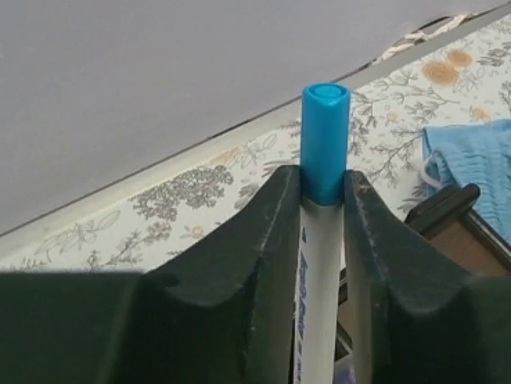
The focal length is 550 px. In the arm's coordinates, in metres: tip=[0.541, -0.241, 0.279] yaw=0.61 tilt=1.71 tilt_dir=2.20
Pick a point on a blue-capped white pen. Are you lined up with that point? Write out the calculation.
Blue-capped white pen: at (326, 101)
Going straight down, the gripper lands at: (320, 180)
Error right in the image ≈ -0.002 m
Error up in the image ≈ 0.003 m
Image right, in the arm's axes = (cos(yaw), sin(yaw)) = (cos(0.61), sin(0.61)) = (0.820, 0.573)
Image up, in the arm's axes = (-sin(yaw), cos(yaw)) = (-0.573, 0.820)
Move = error right × image right + error up × image up = -0.002 × (0.820, 0.573) + 0.003 × (-0.573, 0.820) = (-0.003, 0.001) m
New position = tip + move = (0.541, -0.241) + (-0.003, 0.001) = (0.538, -0.240) m
Length of the move = √((-0.003)² + 0.001²) = 0.003 m
Lined up (within 0.02 m)? 0.003 < 0.02, so yes
